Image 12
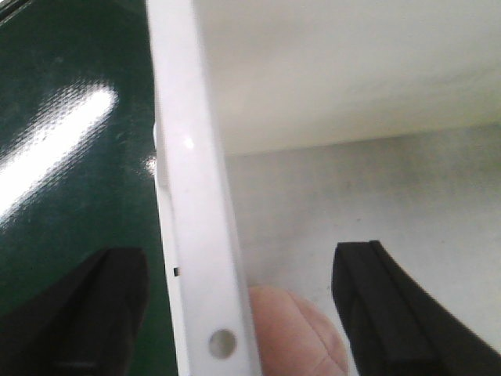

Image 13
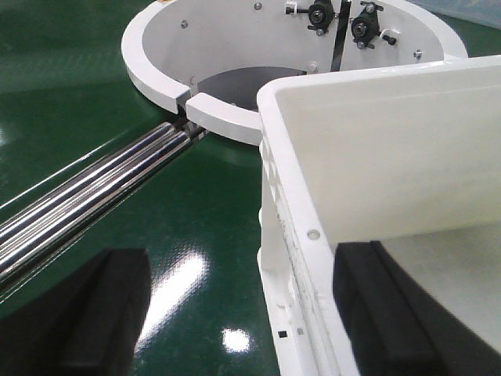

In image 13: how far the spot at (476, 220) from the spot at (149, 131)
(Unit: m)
0.474
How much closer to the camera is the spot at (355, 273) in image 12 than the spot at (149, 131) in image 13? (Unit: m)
0.535
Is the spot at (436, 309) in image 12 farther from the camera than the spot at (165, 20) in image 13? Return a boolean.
False
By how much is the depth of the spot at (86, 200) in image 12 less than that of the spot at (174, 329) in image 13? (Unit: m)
0.072
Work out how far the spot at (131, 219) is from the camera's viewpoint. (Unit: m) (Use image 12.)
0.333
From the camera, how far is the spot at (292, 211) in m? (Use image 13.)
0.208
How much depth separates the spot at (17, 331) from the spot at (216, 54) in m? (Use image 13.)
0.952
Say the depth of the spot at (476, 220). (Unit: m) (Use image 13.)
0.442
